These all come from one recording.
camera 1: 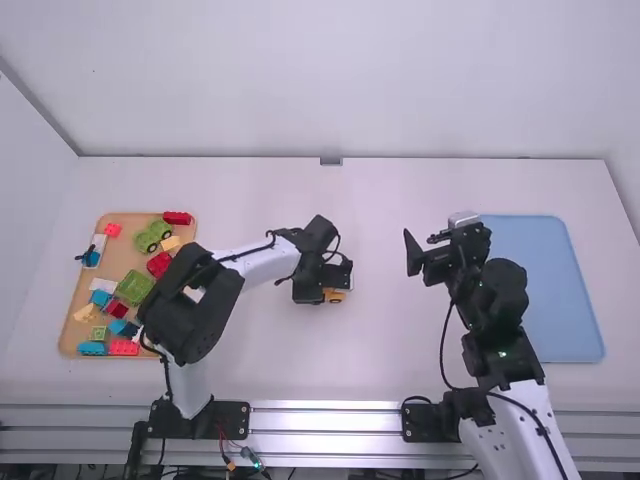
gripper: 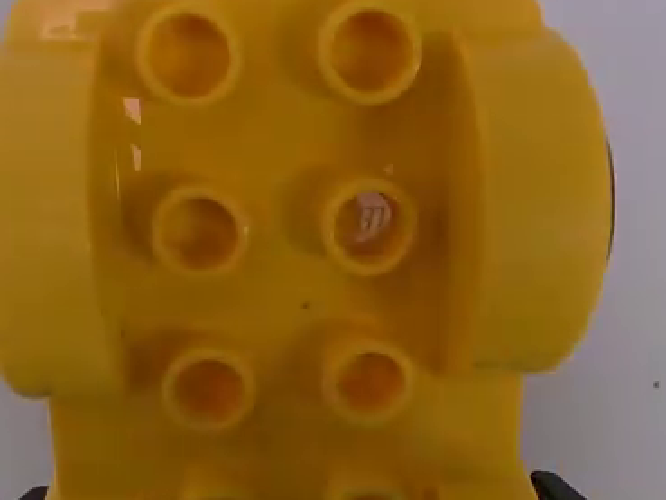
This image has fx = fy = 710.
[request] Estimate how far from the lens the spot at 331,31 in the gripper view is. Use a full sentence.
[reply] The spot at 331,31 in the gripper view appears at a camera distance of 65 millimetres.
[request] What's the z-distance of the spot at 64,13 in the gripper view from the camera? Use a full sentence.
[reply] From the lens, the spot at 64,13 in the gripper view is about 69 millimetres away.
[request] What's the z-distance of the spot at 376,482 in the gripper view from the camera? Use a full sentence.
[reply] The distance between the lens and the spot at 376,482 in the gripper view is 77 millimetres.
